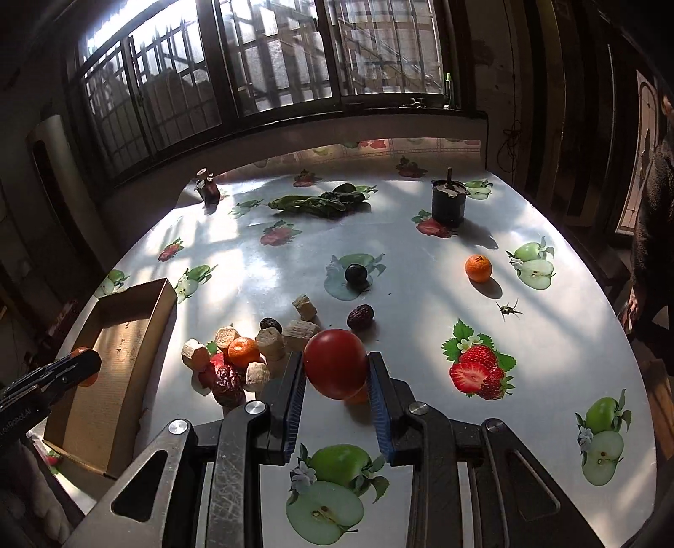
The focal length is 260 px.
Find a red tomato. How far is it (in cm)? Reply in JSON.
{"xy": [335, 356], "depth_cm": 10.6}
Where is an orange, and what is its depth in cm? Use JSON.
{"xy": [478, 267], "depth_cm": 27.0}
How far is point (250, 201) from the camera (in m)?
0.58
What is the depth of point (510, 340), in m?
0.22
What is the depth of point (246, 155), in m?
1.18
